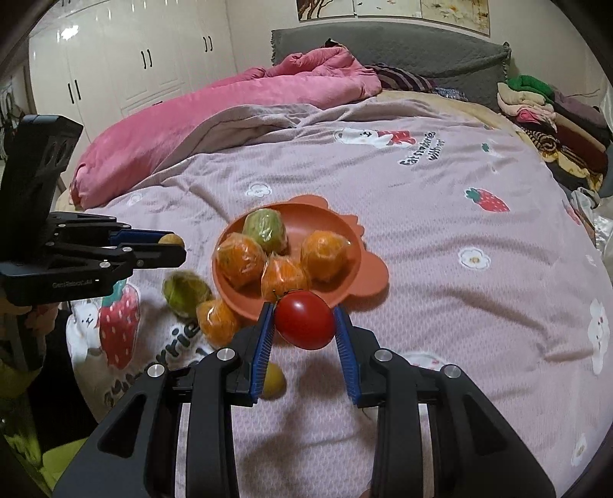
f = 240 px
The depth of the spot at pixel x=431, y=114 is 563 millimetres.
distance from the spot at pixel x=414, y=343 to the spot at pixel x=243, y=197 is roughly 251 millimetres
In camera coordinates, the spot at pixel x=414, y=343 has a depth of 144 millimetres.
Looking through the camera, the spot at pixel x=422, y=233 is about 217 millimetres away.
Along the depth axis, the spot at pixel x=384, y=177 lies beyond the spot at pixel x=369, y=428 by 192 millimetres.
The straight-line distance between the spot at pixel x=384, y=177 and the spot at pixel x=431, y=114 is 509 millimetres.
